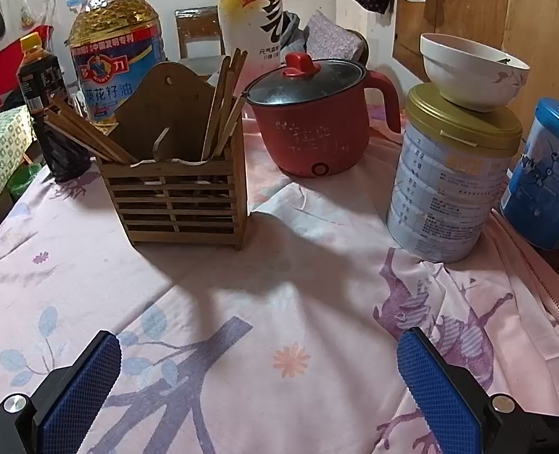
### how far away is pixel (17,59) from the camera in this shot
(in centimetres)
183.0 centimetres

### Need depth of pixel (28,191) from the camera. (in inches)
18.5 inches

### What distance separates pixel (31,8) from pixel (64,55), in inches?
22.9 inches

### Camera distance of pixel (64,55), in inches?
83.0 inches

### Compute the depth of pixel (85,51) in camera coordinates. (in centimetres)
43.3 centimetres

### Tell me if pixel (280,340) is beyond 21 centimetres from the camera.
yep

